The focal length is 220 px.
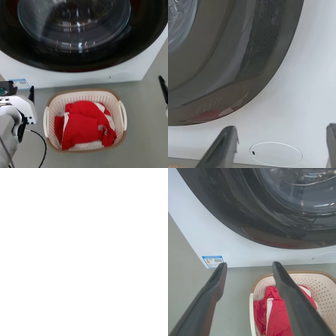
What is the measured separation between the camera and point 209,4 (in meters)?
0.19

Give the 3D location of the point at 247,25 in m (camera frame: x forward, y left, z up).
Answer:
(0.191, 0.003, 0.048)

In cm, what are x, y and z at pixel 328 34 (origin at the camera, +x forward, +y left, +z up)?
(21.8, -7.8, 4.9)

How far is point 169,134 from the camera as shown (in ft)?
1.59

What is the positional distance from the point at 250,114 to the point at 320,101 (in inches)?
4.44

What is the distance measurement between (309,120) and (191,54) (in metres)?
0.20

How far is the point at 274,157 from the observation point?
462mm

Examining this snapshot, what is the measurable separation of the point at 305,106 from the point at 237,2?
7.42 inches

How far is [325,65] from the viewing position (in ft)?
0.82

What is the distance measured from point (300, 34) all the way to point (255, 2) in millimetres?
68

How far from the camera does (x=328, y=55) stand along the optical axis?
0.24 m

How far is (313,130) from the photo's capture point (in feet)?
1.19

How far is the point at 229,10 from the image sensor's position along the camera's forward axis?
0.19 metres

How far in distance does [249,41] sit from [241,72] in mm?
41

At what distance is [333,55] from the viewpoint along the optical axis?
0.24 m

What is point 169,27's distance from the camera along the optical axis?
11.68 inches

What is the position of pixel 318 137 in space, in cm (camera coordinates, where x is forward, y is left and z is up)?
(37.5, -11.6, -9.4)
